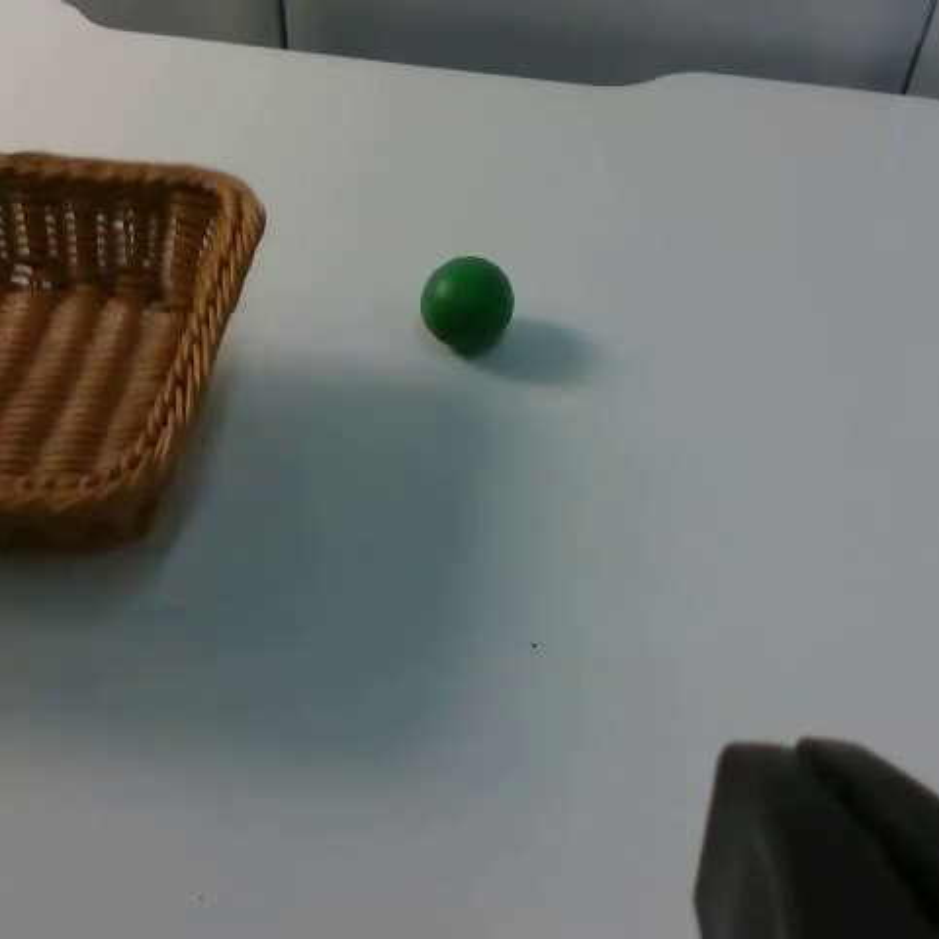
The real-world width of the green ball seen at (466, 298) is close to four centimetres.
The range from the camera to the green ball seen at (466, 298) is fifty-five centimetres.
